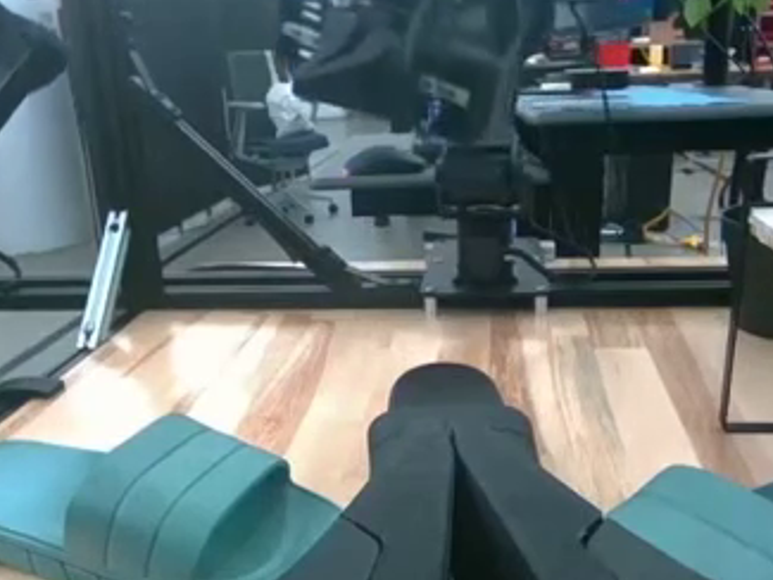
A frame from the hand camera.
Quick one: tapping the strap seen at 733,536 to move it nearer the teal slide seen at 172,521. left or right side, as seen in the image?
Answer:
right
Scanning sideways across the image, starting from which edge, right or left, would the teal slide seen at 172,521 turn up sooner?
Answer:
left
